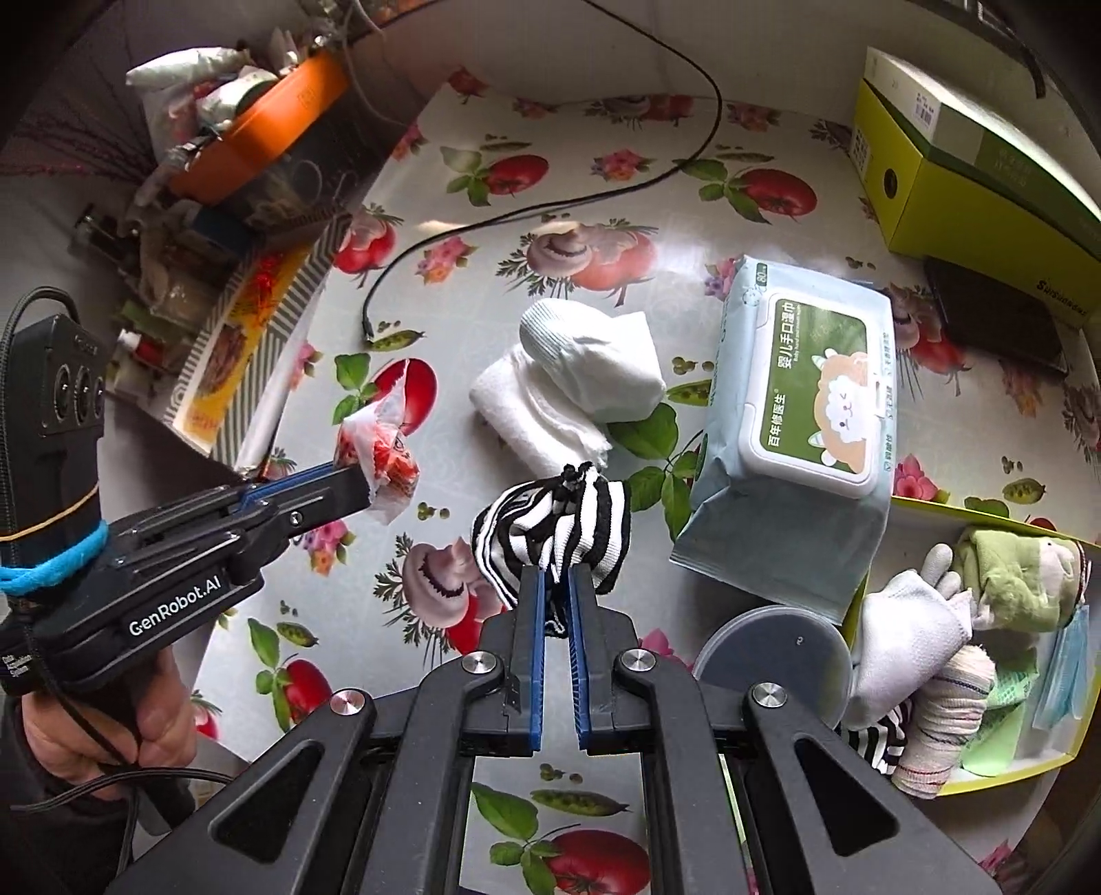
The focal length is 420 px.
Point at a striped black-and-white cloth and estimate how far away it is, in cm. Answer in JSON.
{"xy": [556, 523], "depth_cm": 13.3}
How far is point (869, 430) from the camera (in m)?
0.14
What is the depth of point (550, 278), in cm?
29.1
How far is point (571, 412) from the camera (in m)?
0.23
